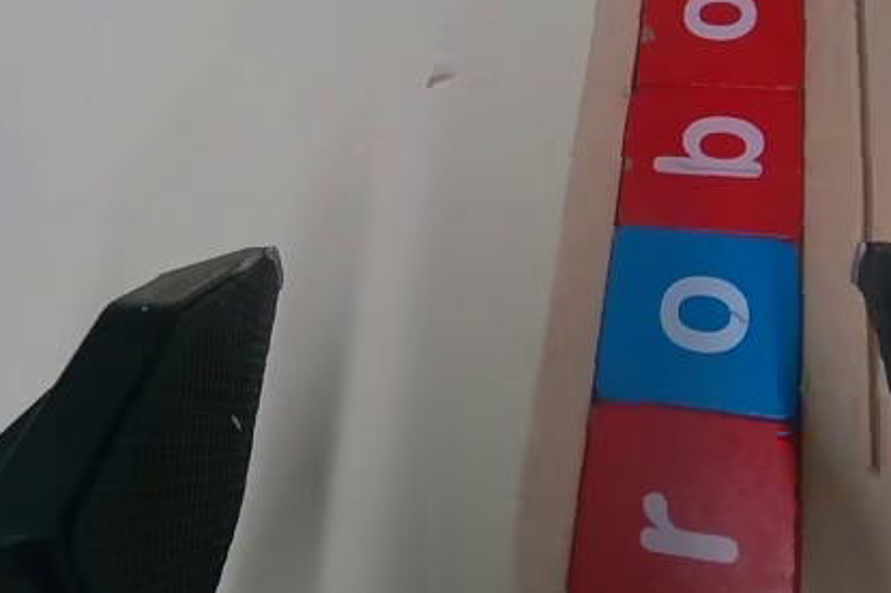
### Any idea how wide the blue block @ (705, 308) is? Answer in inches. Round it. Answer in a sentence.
From the image, the width of the blue block @ (705, 308) is estimated at 1 in.

